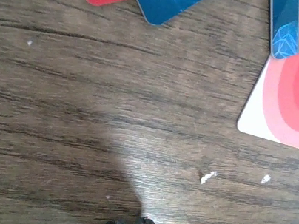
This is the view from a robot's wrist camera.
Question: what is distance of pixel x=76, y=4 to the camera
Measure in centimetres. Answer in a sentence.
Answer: The camera sees pixel x=76, y=4 at a depth of 6.6cm.

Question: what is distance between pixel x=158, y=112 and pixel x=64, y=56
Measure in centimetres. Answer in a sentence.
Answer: The 3D distance between pixel x=158, y=112 and pixel x=64, y=56 comes to 3.0cm.

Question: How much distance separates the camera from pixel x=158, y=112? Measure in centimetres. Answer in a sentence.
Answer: The range from the camera to pixel x=158, y=112 is 8.3cm.

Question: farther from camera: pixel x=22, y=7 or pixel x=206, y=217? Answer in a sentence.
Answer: Given pixel x=22, y=7 and pixel x=206, y=217, the farther one from the lens is pixel x=206, y=217.

